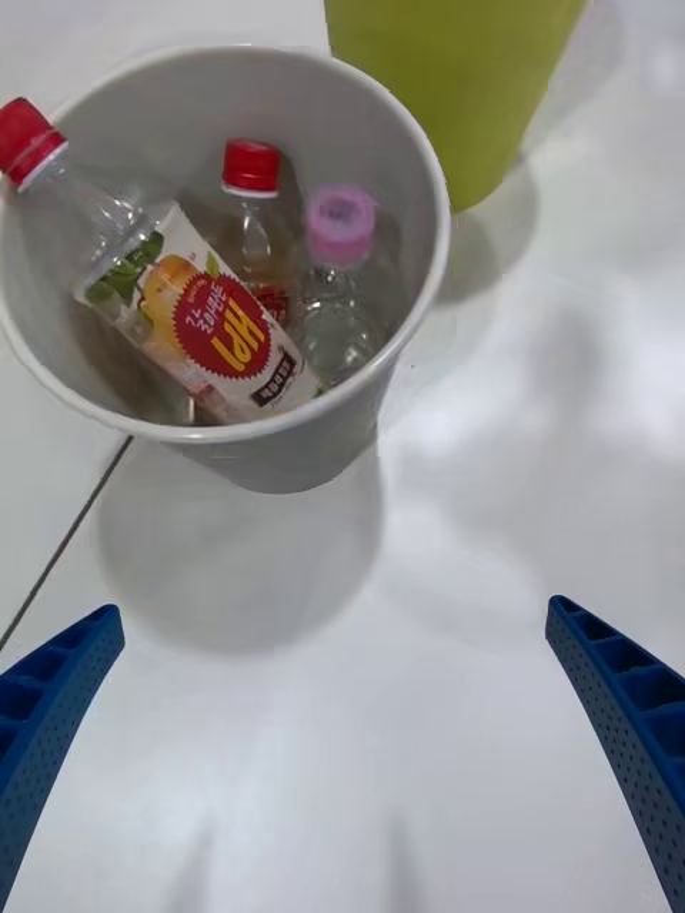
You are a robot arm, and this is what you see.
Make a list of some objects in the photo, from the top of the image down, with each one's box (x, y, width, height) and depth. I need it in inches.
- gray plastic bucket: [0, 46, 450, 446], 11.6 in
- plastic bottle: [215, 140, 80, 185], 12.9 in
- plastic bottle: [290, 185, 118, 202], 12.1 in

